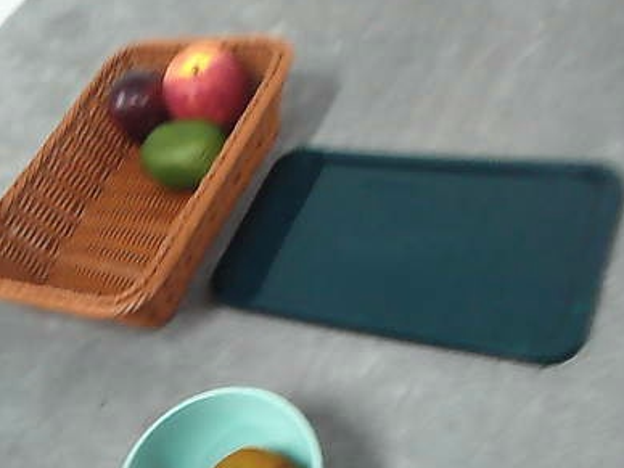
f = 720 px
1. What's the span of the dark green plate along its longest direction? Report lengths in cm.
26.7 cm
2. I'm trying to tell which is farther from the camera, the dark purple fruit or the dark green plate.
the dark purple fruit
